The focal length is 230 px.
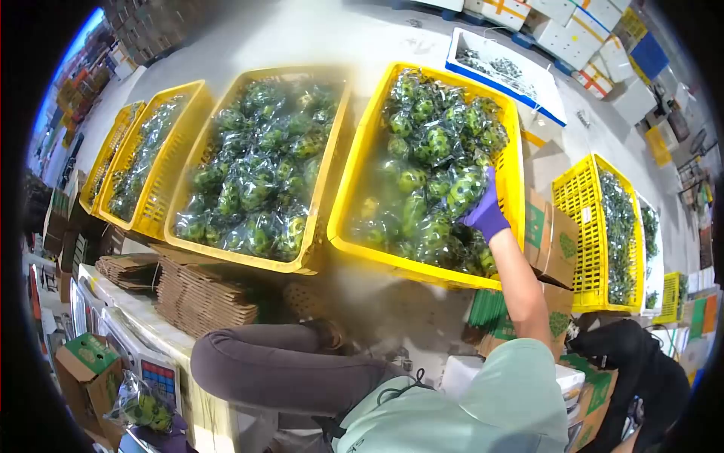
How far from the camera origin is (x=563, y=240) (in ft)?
1.928

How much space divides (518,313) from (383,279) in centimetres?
44.8

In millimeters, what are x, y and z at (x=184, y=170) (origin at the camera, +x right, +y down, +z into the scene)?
(-486, -155, 423)

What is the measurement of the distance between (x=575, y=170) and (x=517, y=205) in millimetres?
564

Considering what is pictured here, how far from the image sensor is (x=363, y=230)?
463mm

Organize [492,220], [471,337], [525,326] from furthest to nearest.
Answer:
[471,337]
[492,220]
[525,326]

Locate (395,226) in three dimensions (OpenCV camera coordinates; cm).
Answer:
(4.3, -1.1, 51.5)

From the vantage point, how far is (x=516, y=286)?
31.8cm

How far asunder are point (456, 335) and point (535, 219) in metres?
0.447

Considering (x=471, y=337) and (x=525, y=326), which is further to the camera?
(x=471, y=337)

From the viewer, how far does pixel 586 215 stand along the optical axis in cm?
59.3

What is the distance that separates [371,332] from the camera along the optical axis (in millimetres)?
671

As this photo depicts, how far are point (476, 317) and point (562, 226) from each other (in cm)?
42.8

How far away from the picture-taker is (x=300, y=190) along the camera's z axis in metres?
0.510

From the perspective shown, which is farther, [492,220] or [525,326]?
[492,220]

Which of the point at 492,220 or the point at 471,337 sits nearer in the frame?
the point at 492,220

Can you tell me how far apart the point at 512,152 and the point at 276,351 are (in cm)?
71.2

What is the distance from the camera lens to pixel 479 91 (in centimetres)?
57.3

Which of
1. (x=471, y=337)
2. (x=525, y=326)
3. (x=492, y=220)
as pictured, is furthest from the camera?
(x=471, y=337)

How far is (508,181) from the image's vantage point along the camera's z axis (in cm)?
52.5

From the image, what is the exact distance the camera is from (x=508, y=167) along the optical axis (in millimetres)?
540

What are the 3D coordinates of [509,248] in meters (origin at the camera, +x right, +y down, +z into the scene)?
(0.227, 0.028, 0.350)

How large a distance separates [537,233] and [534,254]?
2.66 inches
